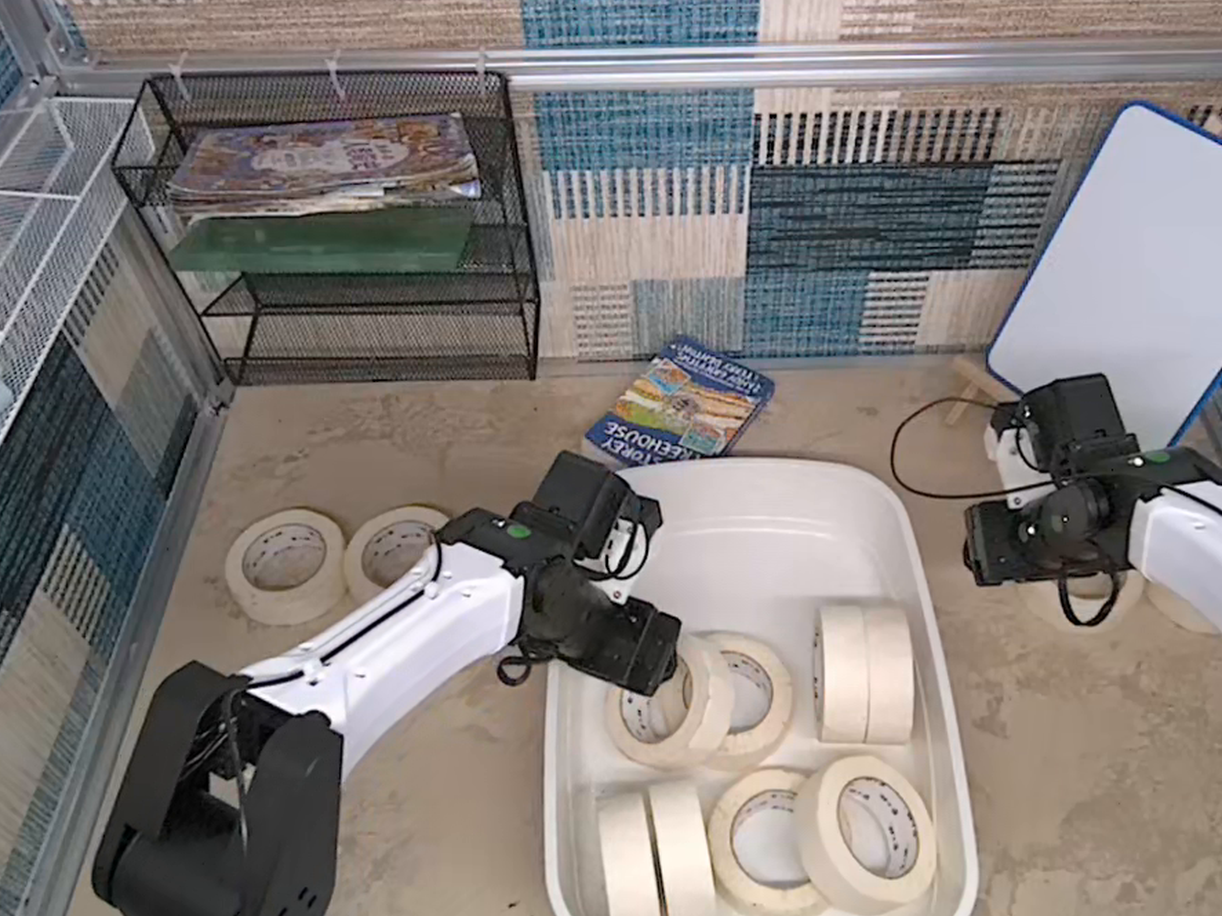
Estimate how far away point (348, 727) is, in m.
0.496
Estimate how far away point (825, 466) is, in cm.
101.6
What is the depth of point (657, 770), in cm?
88.7
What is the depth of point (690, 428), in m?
1.150
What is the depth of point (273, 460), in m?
1.164
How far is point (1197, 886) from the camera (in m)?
0.861
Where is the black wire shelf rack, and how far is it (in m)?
(419, 268), 0.955 m
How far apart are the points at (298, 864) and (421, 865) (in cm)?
43.3
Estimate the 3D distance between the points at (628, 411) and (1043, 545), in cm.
50.6
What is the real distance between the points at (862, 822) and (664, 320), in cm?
61.4
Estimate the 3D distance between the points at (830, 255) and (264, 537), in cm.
67.6
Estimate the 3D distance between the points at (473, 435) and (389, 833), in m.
0.450
